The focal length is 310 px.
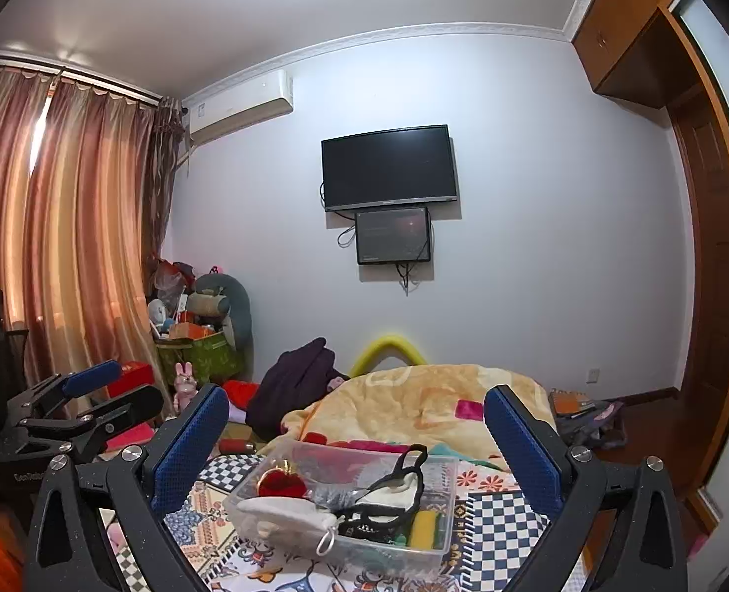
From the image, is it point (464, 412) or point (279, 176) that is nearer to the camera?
point (464, 412)

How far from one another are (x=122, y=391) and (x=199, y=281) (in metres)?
1.141

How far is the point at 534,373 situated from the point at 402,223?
1149mm

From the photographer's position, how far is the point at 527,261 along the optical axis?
1504 mm

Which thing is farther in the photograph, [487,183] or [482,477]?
[487,183]

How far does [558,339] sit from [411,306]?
901mm

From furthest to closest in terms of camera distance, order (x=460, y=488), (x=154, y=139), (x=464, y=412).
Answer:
(x=154, y=139) → (x=464, y=412) → (x=460, y=488)

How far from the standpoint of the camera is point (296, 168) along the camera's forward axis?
1755mm

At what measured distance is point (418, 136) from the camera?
149.8 cm

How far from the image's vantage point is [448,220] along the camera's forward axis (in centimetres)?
158.6

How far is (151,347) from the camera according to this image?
1569mm

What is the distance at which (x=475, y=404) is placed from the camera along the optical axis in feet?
2.678

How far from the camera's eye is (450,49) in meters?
1.422

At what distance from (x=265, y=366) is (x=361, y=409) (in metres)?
1.264

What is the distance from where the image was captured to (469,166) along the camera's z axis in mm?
1518

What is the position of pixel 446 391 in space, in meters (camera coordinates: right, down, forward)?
(0.249, 0.286, 0.870)

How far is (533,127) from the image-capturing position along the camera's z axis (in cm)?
138.4

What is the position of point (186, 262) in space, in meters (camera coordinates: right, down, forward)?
(-1.342, -0.260, 2.034)

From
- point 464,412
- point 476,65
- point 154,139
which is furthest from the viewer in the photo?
point 154,139

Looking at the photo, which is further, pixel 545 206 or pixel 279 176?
pixel 279 176

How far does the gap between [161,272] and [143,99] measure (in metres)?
1.417

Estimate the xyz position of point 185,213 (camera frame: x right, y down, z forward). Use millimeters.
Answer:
(-1361, -640, 2000)

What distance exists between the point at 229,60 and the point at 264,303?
5.902 feet
